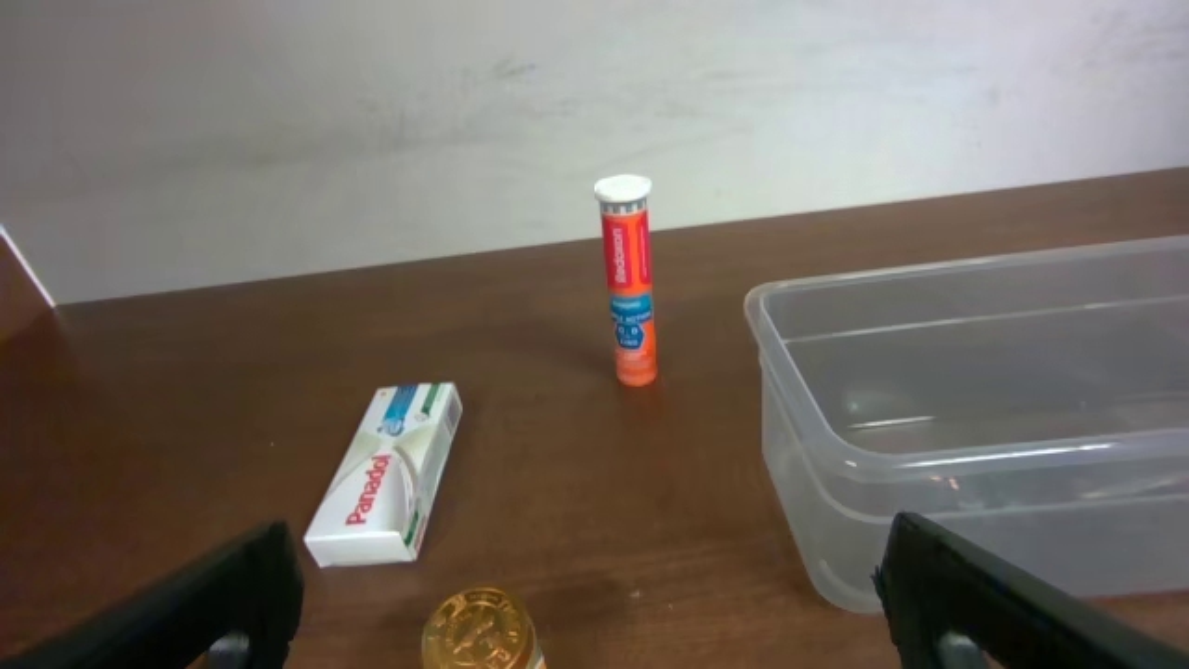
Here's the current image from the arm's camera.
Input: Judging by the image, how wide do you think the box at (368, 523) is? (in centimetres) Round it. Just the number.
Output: 5
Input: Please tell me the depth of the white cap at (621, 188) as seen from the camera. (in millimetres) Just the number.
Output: 341
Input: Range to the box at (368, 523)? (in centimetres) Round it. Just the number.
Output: 29
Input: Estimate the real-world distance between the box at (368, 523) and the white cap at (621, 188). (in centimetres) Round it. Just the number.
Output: 22
